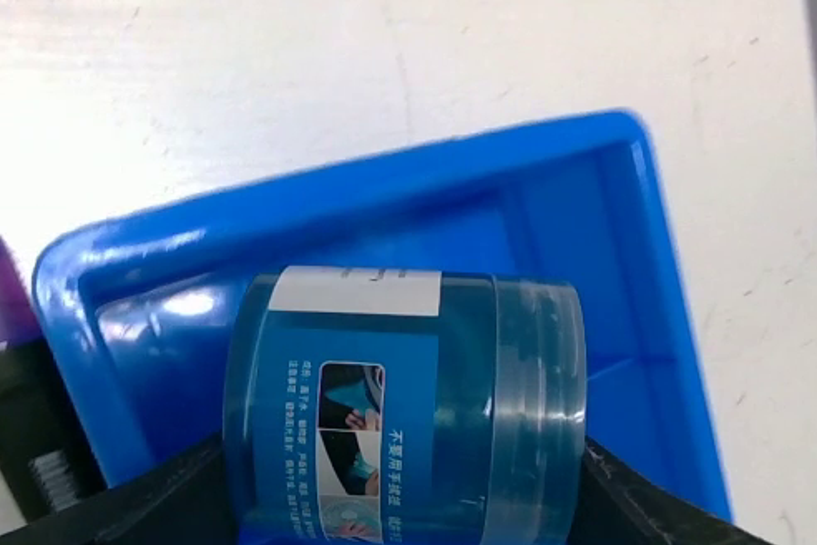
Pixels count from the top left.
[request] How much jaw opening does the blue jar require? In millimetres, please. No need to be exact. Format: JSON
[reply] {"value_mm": 71}
